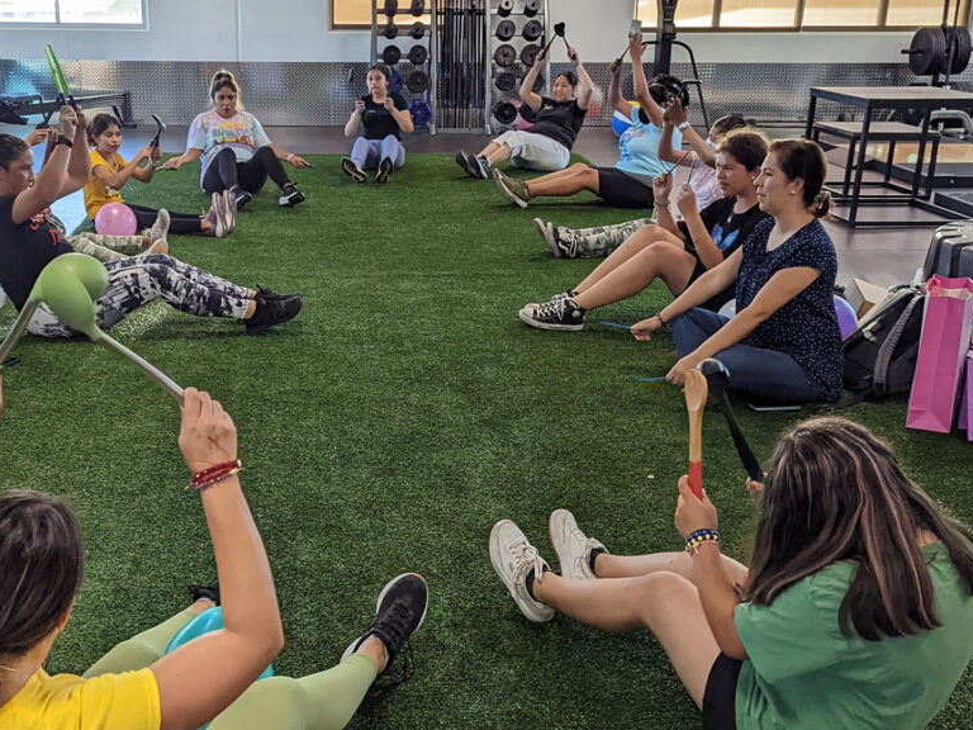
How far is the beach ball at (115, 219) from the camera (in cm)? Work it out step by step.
Edge pixels: (93, 220), (137, 220)
Actual size ≈ 25.2 cm
Apparent size = 137 - 93 = 44 px
Focal length ≈ 1030 px
Distance from the camera = focal length · actual size / apparent size = 1030 · 25.2 / 44 = 589.9 cm
